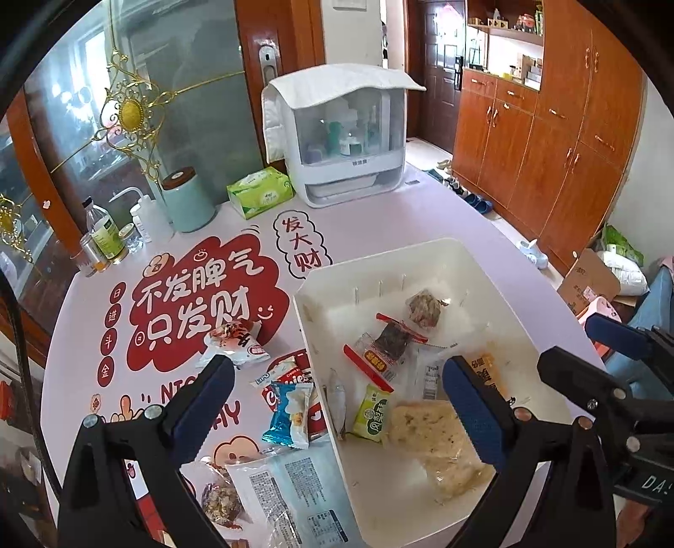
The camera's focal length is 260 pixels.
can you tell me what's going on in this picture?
two dark grippers reach over a table with a pale cover, where snack packets lie in and around an open container, with wooden cabinets in the background.
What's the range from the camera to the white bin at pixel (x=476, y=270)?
The depth at the white bin at pixel (x=476, y=270) is 31.2 cm.
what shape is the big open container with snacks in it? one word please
rectangular
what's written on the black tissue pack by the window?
the tissue pack is green, not black
